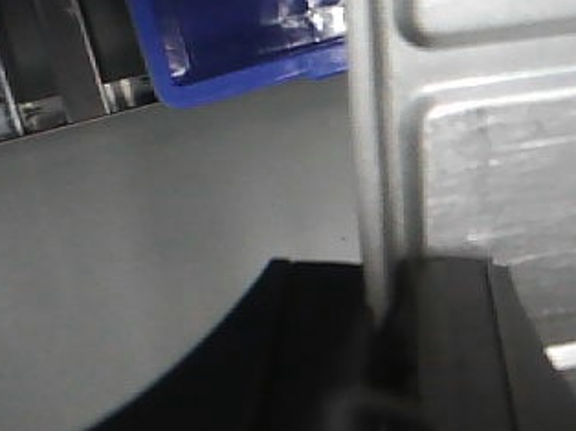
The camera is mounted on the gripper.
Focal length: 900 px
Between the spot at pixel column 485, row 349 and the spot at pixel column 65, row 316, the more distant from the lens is the spot at pixel column 65, row 316.
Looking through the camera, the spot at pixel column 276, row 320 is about 102 mm away.
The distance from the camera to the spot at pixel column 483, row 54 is 116 mm.
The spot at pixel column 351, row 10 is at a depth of 113 mm.
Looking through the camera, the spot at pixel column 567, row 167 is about 124 mm away.
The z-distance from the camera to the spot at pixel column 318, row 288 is 110 mm.
